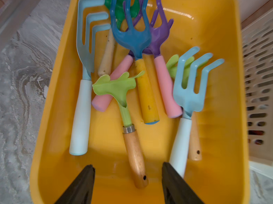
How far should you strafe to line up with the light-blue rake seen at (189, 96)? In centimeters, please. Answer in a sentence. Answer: The left/right displacement of the light-blue rake seen at (189, 96) relative to the tool tip is 10.3 centimeters right.
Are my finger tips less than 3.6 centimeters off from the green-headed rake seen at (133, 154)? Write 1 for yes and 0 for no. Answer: 0
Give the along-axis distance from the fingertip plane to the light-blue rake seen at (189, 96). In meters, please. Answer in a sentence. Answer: Along the tool axis, the light-blue rake seen at (189, 96) sits beyond the tool tip by 0.115 meters.
